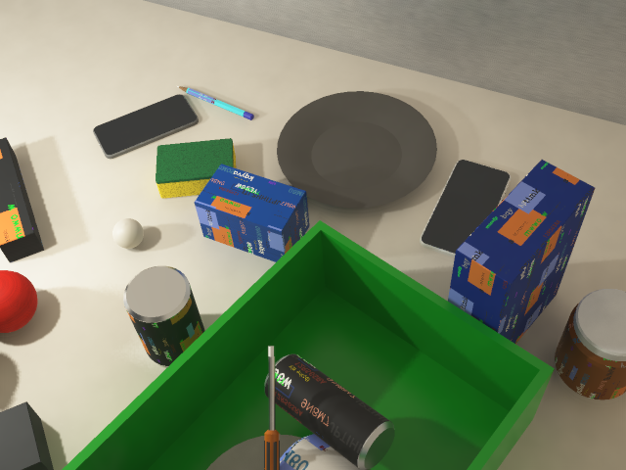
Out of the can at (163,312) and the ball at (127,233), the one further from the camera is the ball.
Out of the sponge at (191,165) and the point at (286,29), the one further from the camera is the point at (286,29).
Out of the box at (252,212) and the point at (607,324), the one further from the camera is the box at (252,212).
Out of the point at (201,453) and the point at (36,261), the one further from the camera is the point at (36,261).
